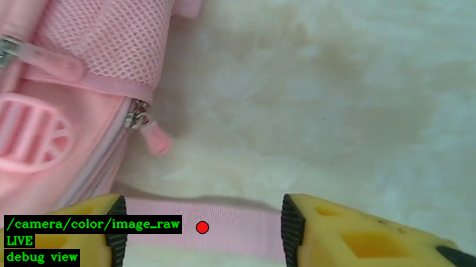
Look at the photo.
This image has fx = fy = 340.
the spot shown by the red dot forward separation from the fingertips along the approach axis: 3.3 inches
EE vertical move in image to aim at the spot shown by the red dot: Down
